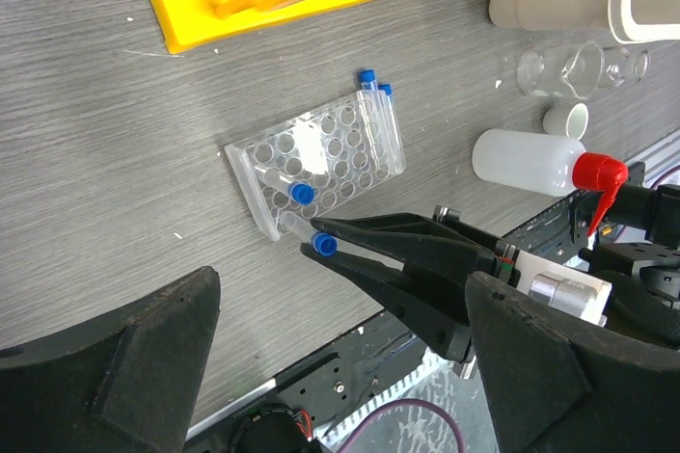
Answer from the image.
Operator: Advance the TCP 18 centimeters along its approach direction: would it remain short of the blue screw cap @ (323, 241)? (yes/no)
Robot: no
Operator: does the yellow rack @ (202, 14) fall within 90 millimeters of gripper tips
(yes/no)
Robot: no
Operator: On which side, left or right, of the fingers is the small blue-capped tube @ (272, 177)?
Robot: left
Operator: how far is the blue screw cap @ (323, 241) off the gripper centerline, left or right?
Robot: left: 1.3 centimeters
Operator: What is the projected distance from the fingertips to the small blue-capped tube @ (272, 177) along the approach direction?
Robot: 14.9 centimeters
